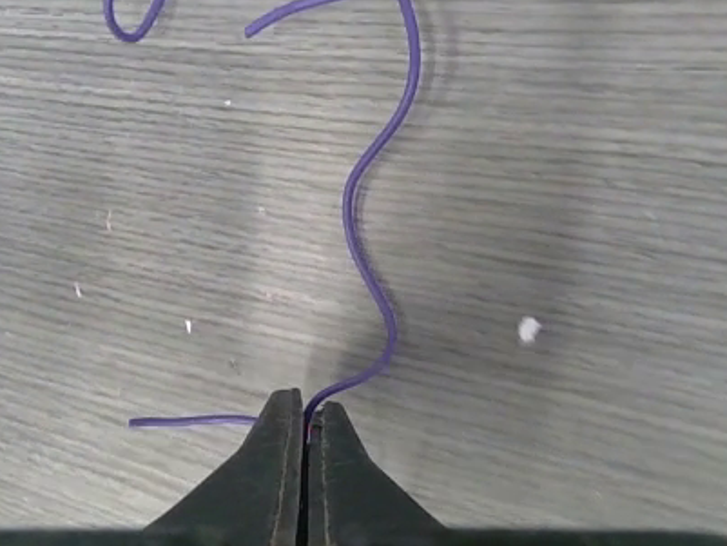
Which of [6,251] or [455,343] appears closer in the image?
[455,343]

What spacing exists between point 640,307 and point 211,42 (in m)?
0.100

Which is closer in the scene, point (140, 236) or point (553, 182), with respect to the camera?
point (553, 182)

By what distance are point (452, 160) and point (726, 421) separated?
0.225ft

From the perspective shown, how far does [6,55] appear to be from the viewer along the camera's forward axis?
6.70 inches

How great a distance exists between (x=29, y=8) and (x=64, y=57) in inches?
0.56

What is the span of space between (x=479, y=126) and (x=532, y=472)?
70 mm

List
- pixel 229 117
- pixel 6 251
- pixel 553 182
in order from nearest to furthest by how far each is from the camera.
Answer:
pixel 553 182
pixel 229 117
pixel 6 251

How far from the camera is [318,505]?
0.287 ft

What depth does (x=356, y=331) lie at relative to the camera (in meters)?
0.152

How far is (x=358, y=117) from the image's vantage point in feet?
0.464

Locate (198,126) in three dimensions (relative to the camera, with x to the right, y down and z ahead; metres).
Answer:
(-0.036, -0.032, 0.155)

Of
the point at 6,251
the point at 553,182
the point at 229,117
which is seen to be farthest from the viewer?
the point at 6,251

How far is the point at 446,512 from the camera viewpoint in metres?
0.155

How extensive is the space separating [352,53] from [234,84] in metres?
0.027

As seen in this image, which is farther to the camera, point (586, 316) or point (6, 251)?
point (6, 251)

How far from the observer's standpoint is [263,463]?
102 mm

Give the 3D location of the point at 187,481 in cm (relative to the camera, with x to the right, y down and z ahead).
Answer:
(-4.7, 5.5, 18.2)

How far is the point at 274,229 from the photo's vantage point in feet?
0.505

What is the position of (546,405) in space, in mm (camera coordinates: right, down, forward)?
(36, 26, 141)

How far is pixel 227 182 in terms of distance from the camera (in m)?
0.156

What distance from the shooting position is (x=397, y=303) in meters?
0.148

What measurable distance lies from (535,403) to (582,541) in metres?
0.110
